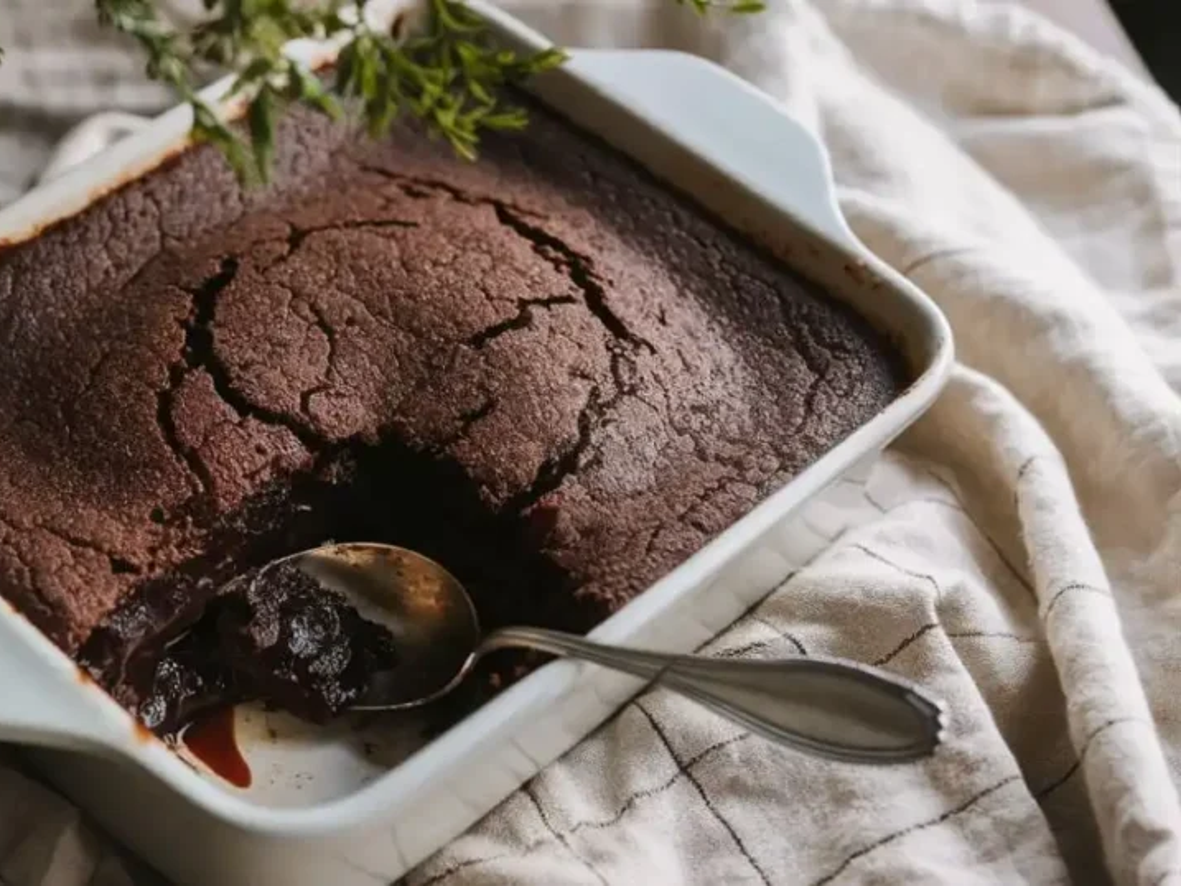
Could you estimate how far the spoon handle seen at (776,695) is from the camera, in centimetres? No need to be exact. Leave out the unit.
61
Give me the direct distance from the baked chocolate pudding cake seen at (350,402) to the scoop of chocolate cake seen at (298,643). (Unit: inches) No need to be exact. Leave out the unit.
3
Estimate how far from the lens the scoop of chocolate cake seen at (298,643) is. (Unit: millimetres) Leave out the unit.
658
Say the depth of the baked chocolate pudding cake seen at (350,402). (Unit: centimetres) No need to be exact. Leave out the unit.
68
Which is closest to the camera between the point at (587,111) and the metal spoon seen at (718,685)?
metal spoon seen at (718,685)
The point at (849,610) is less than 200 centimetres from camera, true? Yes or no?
yes
